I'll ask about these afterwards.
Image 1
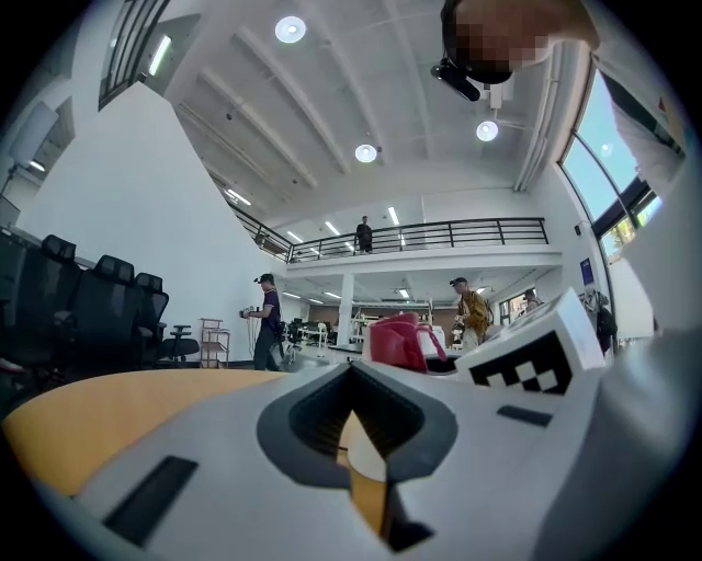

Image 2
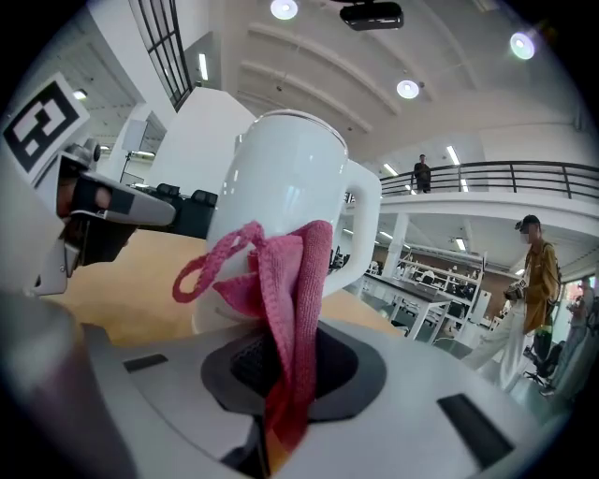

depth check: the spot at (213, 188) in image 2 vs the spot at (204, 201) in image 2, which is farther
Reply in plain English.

The spot at (213, 188) in image 2 is further.

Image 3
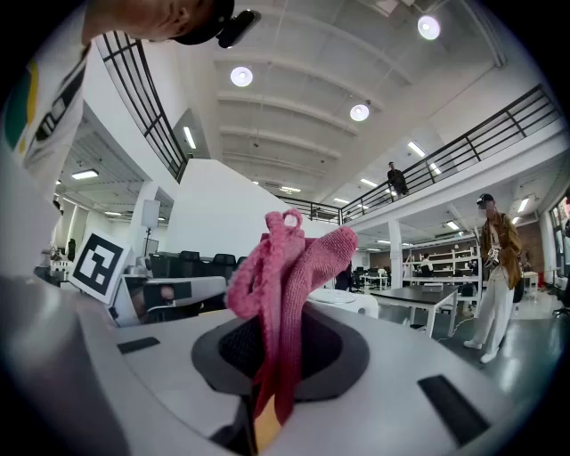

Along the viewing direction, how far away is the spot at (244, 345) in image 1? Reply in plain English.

Close to 2.53 meters.

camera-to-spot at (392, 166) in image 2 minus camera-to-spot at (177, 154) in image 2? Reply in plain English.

by 2.53 meters

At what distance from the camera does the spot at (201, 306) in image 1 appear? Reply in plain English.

Around 1.84 meters.

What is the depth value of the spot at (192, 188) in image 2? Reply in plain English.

1.98 meters.

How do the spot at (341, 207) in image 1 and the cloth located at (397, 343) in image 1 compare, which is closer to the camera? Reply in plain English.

The cloth located at (397, 343) in image 1 is the nearer one.

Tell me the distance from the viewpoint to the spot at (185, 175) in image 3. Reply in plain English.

I'd say 2.59 meters.

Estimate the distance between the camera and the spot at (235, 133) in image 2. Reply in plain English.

I'd say 2.10 meters.

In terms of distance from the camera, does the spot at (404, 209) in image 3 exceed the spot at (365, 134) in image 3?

No.

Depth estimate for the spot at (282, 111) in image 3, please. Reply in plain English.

Roughly 3.45 meters.

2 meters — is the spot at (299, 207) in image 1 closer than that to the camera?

No.

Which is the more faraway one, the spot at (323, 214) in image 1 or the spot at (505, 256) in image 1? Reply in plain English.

The spot at (323, 214) in image 1, it's more distant.

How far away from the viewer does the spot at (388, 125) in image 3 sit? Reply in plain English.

It's about 2.78 meters away.

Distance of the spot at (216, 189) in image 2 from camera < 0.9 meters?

No.

